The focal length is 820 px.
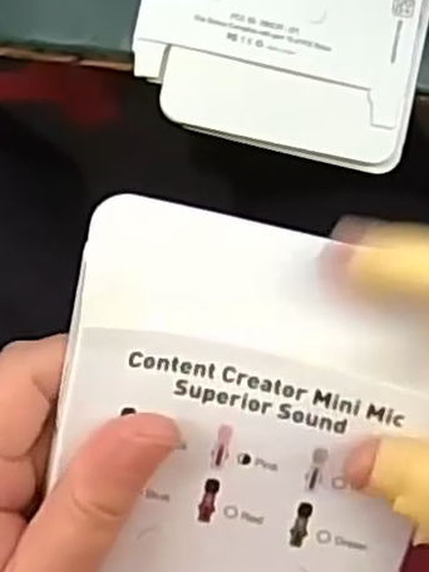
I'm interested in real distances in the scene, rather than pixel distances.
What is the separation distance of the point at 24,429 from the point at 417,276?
112 millimetres

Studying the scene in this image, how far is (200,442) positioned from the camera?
22.9 cm

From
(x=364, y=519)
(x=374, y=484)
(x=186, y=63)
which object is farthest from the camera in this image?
(x=186, y=63)

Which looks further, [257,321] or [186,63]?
[186,63]

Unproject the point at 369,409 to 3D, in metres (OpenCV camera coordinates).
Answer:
(0.041, 0.032, 0.219)

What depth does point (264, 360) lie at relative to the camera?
22.0 cm

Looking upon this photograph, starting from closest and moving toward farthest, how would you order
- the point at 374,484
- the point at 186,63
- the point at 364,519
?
the point at 374,484, the point at 364,519, the point at 186,63

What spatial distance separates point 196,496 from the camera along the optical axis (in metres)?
0.235

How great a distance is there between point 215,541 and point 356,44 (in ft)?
0.679

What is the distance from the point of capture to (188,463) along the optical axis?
0.232m

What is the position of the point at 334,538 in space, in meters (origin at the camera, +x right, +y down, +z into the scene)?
(0.034, 0.070, 0.234)

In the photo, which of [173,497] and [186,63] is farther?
[186,63]

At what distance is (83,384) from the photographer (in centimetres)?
21.8

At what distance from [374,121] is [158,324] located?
0.166 m

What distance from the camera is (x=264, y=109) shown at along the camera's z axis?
336 millimetres

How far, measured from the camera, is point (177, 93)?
33.2 cm

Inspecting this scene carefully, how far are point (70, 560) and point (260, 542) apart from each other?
53 mm

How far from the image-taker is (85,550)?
0.221 meters

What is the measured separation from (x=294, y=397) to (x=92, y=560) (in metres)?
0.069

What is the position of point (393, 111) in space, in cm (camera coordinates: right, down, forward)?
(7.6, -7.4, 33.7)

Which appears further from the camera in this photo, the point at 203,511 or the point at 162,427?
the point at 203,511

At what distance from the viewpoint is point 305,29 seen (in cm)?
33.3
